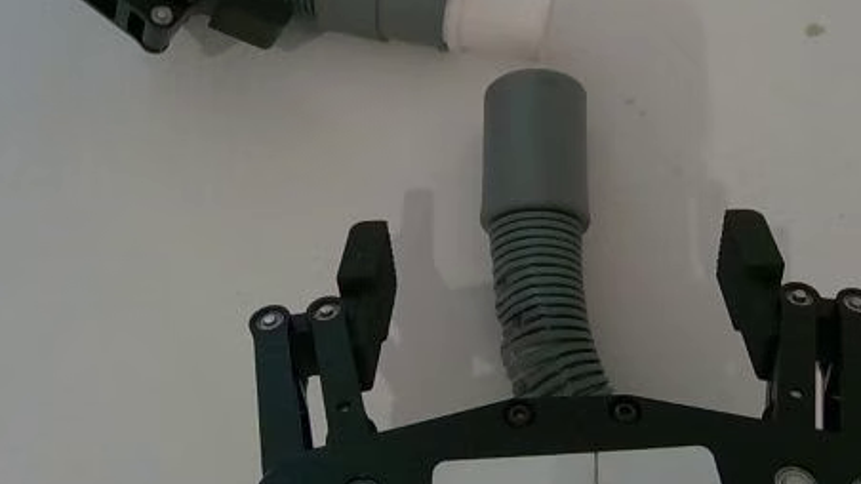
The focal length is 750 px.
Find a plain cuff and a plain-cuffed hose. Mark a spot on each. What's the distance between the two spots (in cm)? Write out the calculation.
Plain cuff: pixel (536, 140), depth ≈ 16.7 cm
Plain-cuffed hose: pixel (543, 303), depth ≈ 14.9 cm
Difference in the image plane ≈ 3.3 cm
Depth difference = 16.7 - 14.9 = 1.8 cm
Distance = √(difference in the image plane² + depth difference²) = √(3.3² + 1.8²) = 3.8 cm
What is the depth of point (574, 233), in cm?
16.1
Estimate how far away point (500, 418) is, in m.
0.114
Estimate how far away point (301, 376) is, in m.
0.144
